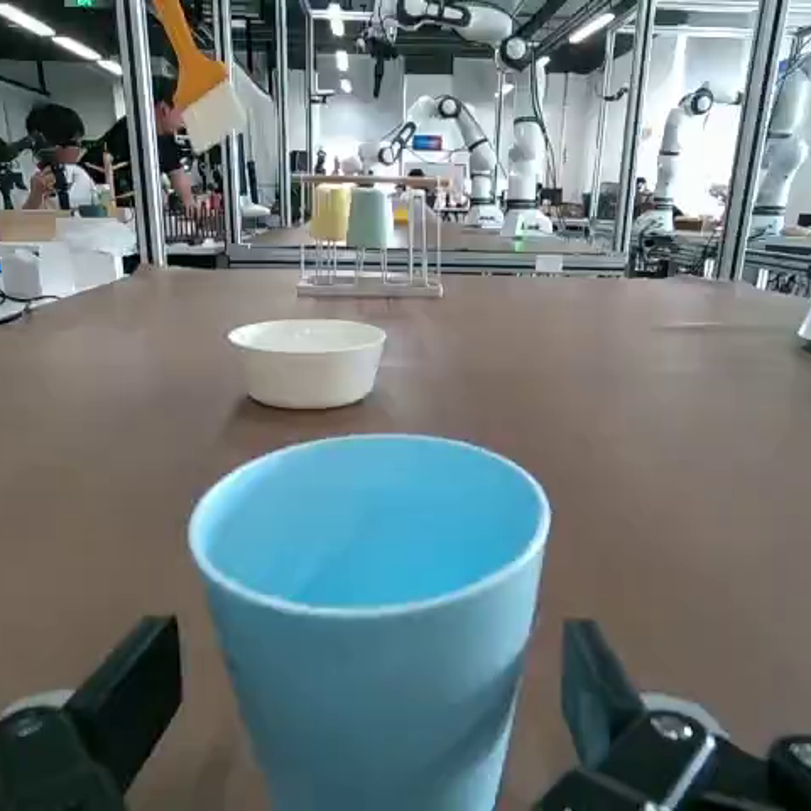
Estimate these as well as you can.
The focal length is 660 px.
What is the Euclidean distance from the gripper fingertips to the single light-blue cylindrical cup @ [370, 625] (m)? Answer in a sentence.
I estimate 0.047 m.
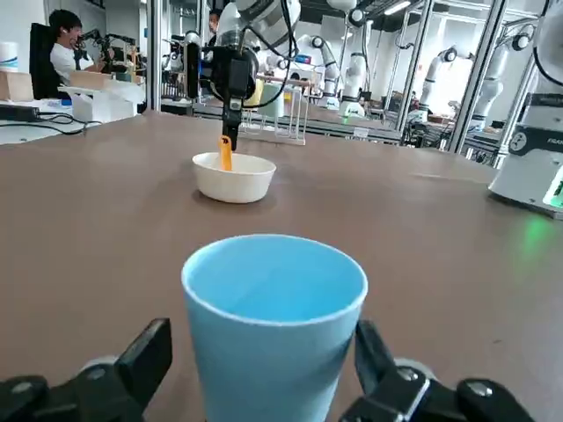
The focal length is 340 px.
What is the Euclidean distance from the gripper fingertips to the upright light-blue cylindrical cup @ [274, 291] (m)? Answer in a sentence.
I estimate 0.026 m.
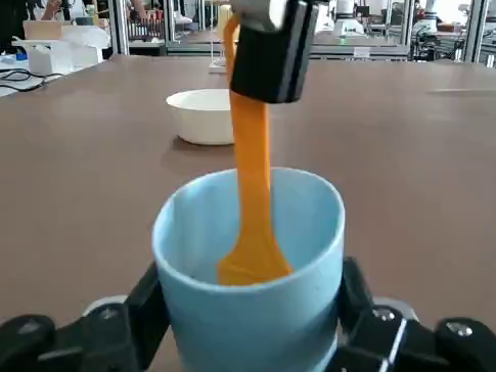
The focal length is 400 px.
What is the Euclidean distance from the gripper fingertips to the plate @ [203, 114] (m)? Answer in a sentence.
I estimate 0.306 m.
